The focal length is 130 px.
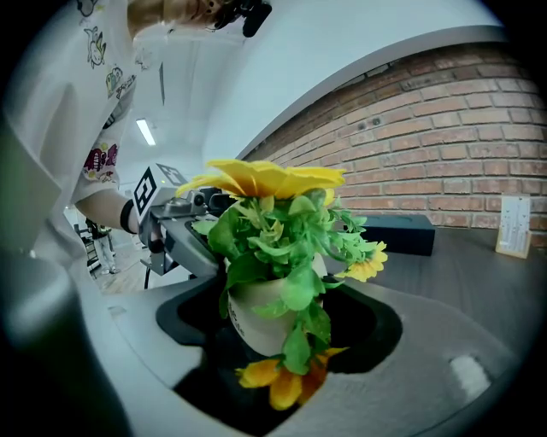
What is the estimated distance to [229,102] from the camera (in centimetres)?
120.3

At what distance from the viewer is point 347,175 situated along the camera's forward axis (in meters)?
0.557

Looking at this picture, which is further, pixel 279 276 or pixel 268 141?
pixel 268 141

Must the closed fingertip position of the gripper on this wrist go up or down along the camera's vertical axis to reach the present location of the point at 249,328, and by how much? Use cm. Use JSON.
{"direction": "down", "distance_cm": 2.2}

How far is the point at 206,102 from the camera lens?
191.2cm

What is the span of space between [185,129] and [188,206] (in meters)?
3.840

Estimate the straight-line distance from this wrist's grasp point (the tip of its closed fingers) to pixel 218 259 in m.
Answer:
0.047

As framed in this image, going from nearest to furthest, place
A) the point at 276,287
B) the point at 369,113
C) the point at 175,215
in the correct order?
1. the point at 276,287
2. the point at 175,215
3. the point at 369,113

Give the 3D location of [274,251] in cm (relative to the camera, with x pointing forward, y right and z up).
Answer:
(6.8, 0.0, -2.0)

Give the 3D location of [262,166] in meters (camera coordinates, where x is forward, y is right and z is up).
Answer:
(0.065, -0.006, 0.025)

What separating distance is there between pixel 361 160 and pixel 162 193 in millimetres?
667

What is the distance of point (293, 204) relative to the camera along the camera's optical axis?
0.071 metres

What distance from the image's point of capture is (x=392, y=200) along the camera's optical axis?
0.412 meters

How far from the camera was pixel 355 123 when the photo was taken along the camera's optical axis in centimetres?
45.4

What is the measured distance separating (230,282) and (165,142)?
14.891 feet

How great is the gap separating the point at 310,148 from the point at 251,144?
591 millimetres

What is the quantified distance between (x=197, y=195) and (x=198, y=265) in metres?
0.127

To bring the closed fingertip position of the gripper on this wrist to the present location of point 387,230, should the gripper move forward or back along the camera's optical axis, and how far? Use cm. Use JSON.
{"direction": "forward", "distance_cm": 15.0}

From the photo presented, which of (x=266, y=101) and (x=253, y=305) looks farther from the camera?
(x=266, y=101)

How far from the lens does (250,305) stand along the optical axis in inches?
2.65

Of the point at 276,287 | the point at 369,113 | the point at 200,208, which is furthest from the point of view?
the point at 369,113

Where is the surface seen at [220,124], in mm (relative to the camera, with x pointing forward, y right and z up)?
(1568, -771, 1314)

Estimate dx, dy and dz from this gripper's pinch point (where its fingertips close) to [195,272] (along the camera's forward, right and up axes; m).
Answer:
(0.001, -0.069, -0.003)

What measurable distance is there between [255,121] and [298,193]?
1082mm

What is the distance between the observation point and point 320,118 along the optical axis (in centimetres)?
58.2

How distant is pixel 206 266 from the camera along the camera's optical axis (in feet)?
0.342

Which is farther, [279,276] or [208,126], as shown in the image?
[208,126]
